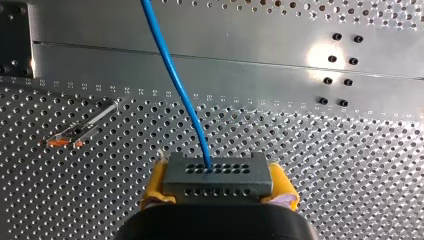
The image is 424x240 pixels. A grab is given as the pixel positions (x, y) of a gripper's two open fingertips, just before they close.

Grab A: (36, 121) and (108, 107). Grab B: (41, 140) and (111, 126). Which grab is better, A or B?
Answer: B

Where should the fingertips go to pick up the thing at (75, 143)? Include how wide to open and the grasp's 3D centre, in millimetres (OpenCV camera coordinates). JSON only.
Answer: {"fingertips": [[44, 131], [108, 134]], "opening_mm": 67, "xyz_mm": [-146, 5, 321]}

